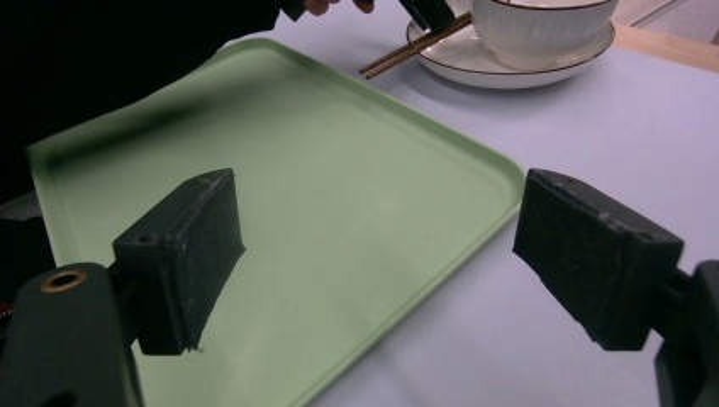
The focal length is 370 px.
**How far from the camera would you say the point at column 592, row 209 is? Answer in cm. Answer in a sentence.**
Relative to the camera, the point at column 592, row 209 sits at a depth of 7.9 centimeters.

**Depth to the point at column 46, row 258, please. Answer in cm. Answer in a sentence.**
From the viewpoint of this photo, the point at column 46, row 258 is 25.6 centimeters away.

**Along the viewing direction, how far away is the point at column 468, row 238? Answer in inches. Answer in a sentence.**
The camera sees the point at column 468, row 238 at a depth of 8.7 inches.

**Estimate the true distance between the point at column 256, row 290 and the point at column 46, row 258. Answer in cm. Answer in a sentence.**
The actual distance between the point at column 256, row 290 and the point at column 46, row 258 is close to 16.7 centimeters.

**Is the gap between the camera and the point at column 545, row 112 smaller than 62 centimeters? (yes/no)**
yes

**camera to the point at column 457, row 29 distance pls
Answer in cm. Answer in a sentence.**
The point at column 457, row 29 is at a depth of 34.3 centimeters.

